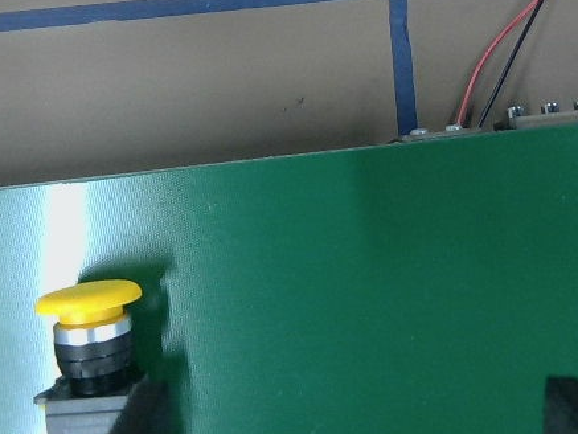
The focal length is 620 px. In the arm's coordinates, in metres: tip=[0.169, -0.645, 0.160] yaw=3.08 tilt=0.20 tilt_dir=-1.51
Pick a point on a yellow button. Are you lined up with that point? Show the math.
Yellow button: pixel (86, 303)
Going straight down, the gripper lands at: (344, 331)
Gap right in the picture ≈ -0.102 m
Gap up in the picture ≈ 0.015 m
Picture right, in the arm's axes = (cos(yaw), sin(yaw)) = (cos(3.08), sin(3.08)) = (-0.998, 0.062)
Picture up, in the arm's axes = (-sin(yaw), cos(yaw)) = (-0.062, -0.998)
Move = gap right · picture right + gap up · picture up = -0.102 · (-0.998, 0.062) + 0.015 · (-0.062, -0.998) = (0.101, -0.021) m
Target = tip + move = (0.169, -0.645) + (0.101, -0.021) = (0.270, -0.666) m
Distance to move = √(0.101² + (-0.021)²) = 0.103 m
Lined up (within 0.02 m)? 0.103 ≥ 0.02, so no
